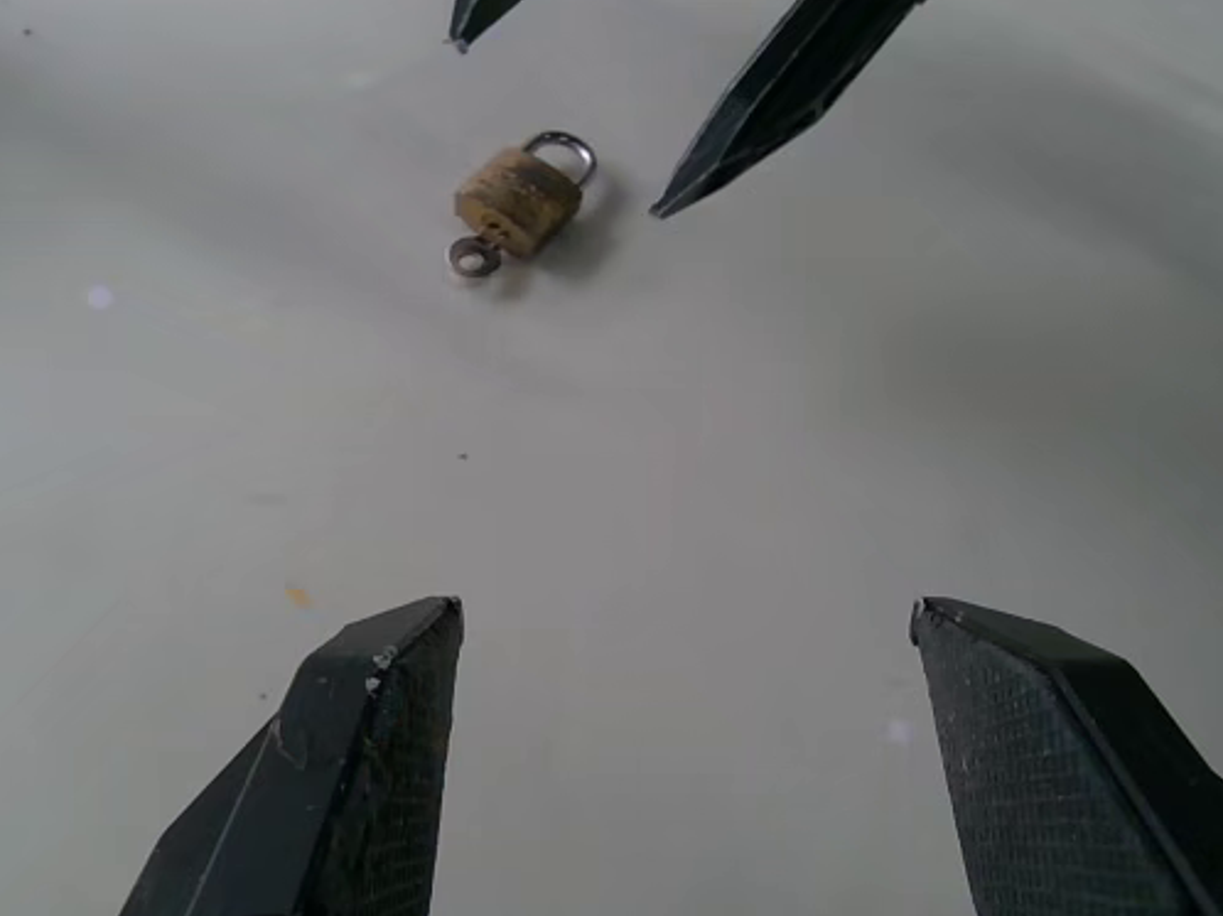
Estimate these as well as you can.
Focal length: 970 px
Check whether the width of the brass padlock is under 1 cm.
No
